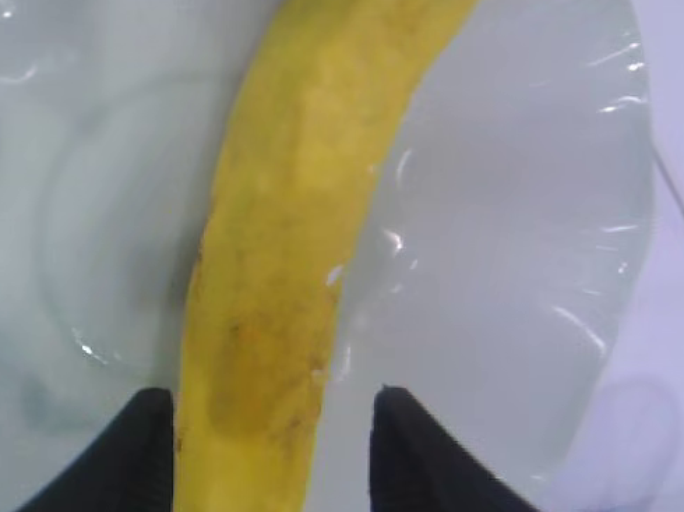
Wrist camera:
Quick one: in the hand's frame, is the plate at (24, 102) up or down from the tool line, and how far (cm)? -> 4.8 cm up
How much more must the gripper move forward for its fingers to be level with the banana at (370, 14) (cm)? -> About 4.9 cm
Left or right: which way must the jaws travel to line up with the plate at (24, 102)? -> Left
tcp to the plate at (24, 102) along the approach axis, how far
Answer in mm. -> About 64 mm
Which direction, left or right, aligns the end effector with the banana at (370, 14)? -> Right
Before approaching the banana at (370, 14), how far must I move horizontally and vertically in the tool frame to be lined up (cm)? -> 2.0 cm to the right, 6.9 cm up
